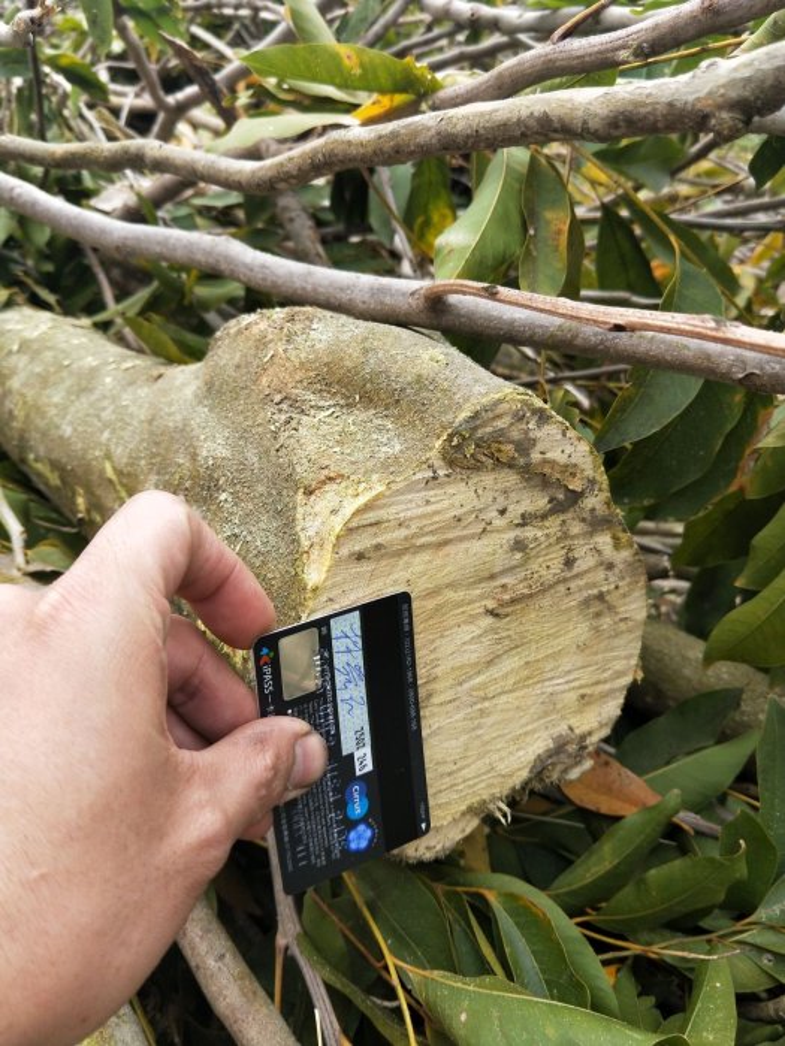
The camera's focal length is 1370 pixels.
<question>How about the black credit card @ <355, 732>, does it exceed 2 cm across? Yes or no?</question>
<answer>yes</answer>
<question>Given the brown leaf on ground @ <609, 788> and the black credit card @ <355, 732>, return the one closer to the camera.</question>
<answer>the black credit card</answer>
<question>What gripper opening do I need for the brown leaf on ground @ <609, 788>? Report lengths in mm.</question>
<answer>25 mm</answer>
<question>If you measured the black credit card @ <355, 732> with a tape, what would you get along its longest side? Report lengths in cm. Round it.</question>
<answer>9 cm</answer>
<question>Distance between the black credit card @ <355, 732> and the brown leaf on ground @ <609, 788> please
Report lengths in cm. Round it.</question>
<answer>16 cm</answer>
